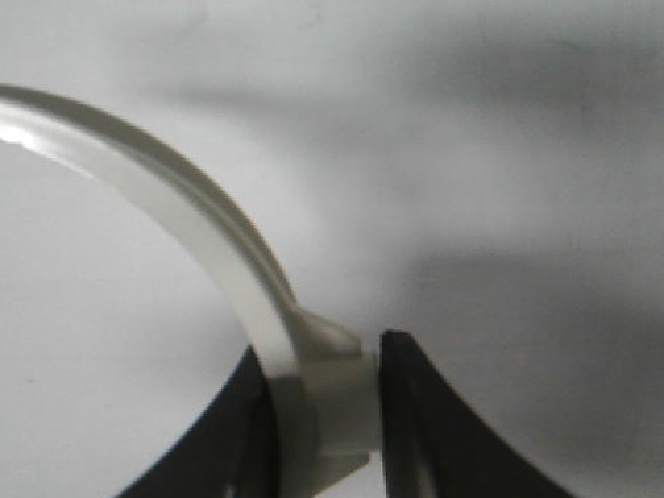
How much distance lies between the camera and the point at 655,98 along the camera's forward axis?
0.539 feet

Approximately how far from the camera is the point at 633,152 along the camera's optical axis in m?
0.17

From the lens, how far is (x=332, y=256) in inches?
7.04

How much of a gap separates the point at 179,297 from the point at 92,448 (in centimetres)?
5.4

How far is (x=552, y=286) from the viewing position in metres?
0.18

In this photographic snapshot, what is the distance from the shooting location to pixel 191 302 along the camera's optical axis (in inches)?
7.26

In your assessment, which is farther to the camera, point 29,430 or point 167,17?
point 29,430

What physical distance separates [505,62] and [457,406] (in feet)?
0.35

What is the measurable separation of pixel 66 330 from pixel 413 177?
108 mm

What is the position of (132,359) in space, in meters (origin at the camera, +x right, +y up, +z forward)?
(-0.057, -0.032, 0.189)

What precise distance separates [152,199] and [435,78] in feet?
0.32

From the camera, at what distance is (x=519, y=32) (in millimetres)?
163

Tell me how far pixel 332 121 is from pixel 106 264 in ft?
0.25

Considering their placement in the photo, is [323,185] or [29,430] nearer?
[323,185]

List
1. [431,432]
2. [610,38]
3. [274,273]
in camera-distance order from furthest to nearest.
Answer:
[610,38] → [274,273] → [431,432]

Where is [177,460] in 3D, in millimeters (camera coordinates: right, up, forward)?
(-18, -25, 78)

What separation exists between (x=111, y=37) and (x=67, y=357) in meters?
0.09

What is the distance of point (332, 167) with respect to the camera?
0.570 ft

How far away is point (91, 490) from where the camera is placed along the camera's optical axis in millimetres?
199

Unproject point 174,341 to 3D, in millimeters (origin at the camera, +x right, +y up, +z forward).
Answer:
(-45, -26, 187)

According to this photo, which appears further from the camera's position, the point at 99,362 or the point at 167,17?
the point at 99,362

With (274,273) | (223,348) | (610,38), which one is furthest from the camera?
(223,348)

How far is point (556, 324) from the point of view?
17.8cm
